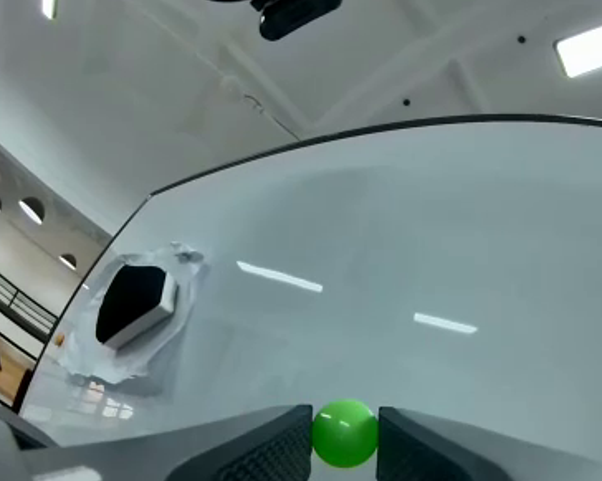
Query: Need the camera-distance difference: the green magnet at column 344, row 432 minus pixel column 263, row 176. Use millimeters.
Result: -318 mm
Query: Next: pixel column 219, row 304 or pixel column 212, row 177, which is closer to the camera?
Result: pixel column 219, row 304
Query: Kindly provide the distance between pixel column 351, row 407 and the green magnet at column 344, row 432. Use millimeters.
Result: 12 mm
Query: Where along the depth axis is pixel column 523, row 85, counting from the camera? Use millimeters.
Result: 1424 mm
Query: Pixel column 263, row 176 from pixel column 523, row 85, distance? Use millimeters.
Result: 2391 mm
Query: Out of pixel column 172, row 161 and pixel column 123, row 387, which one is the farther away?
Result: pixel column 172, row 161
